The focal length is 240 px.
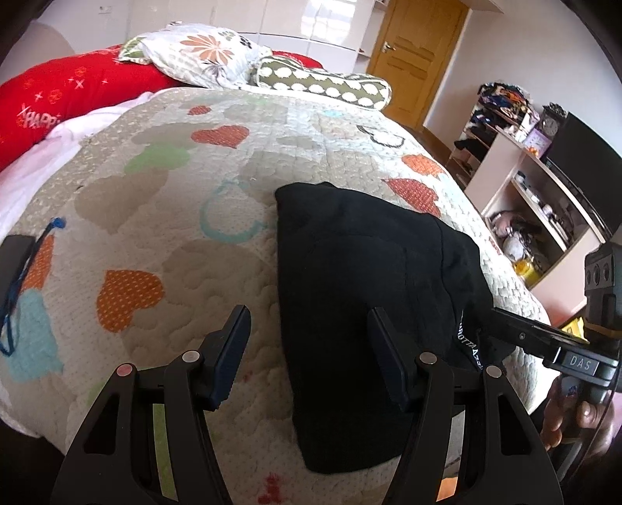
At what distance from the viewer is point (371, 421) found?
93 mm

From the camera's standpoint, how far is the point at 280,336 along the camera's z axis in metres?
0.152

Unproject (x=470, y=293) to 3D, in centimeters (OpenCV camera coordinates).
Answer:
(13.1, 3.1, 15.8)

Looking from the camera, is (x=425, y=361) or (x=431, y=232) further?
(x=431, y=232)

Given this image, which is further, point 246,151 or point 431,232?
point 246,151

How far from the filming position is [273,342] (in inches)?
5.83

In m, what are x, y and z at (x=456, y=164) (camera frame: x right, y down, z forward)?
(1.458, -0.882, 1.900)

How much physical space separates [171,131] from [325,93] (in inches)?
18.60

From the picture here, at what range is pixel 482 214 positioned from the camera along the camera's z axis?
134.4 cm

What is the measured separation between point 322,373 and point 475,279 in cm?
15.3

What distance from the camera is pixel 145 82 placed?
1.387ft

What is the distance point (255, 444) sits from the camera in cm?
10.4

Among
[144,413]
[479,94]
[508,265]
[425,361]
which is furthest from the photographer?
[479,94]

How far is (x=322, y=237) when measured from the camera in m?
0.164

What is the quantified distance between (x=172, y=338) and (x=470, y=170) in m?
2.439

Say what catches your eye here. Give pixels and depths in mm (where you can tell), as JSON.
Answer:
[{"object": "black pants", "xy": [361, 272], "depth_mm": 147}, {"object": "shelves", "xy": [535, 202]}, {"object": "pillows", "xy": [201, 58]}, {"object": "bare quilt", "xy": [154, 240], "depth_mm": 176}, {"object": "blue cord", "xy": [58, 223]}]

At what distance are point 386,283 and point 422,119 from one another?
343.4 cm

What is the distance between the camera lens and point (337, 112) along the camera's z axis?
0.503 m
